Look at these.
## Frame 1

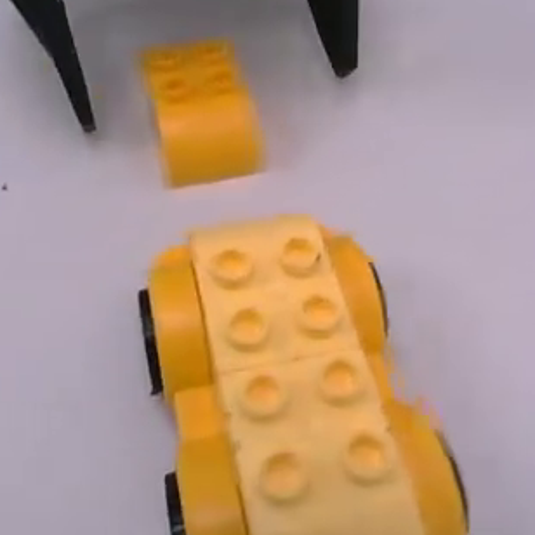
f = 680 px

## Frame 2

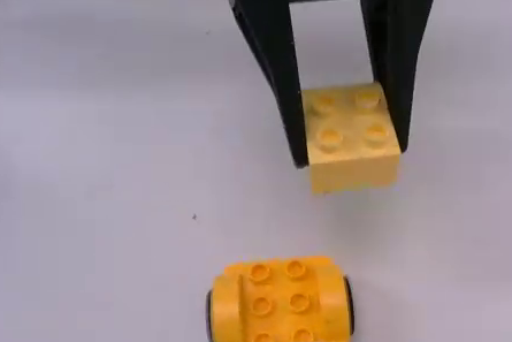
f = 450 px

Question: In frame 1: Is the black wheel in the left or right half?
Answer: left

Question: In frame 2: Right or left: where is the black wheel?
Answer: right

